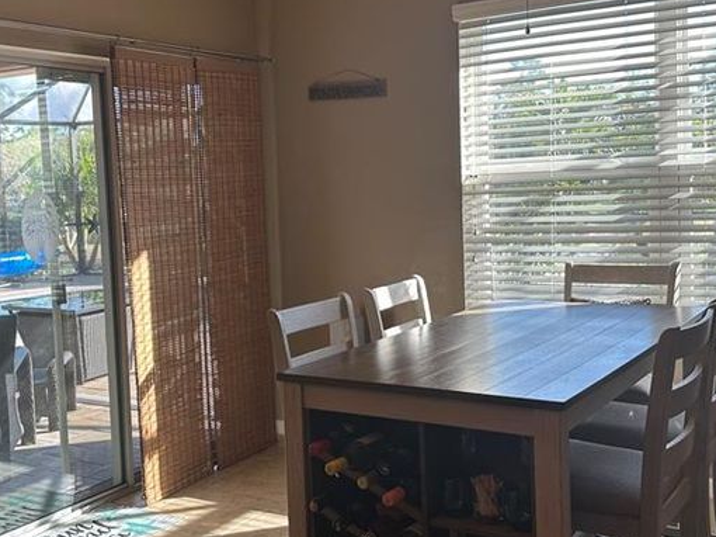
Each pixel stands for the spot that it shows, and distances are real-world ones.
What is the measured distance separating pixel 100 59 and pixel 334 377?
6.87ft

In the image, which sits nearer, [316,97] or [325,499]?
[325,499]

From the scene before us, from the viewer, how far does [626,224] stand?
3.87 meters

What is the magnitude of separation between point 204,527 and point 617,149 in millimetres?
2258

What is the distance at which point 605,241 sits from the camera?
3919 mm

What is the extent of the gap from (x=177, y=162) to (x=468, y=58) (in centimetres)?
137

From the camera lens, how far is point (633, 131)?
3.83m

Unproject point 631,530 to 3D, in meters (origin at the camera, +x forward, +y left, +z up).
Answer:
(2.22, -0.64, -0.62)

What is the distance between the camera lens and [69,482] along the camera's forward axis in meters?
3.73

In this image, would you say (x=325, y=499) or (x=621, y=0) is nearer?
(x=325, y=499)

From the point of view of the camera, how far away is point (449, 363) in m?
2.36

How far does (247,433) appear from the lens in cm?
449

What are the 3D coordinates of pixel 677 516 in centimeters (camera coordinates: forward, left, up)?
(237, -79, -62)

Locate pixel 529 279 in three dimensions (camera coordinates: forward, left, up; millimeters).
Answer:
(4080, -742, -46)

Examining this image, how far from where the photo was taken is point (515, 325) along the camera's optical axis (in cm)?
298

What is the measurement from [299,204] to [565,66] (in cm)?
144

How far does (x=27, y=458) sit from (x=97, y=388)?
425 mm

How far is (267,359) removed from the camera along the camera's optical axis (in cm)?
461

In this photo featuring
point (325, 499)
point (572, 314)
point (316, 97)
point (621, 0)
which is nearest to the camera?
point (325, 499)

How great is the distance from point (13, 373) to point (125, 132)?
1067mm

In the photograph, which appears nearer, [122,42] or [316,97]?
[122,42]

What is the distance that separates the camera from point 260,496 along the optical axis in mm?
3920

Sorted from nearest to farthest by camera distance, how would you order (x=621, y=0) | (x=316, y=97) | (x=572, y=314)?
(x=572, y=314), (x=621, y=0), (x=316, y=97)
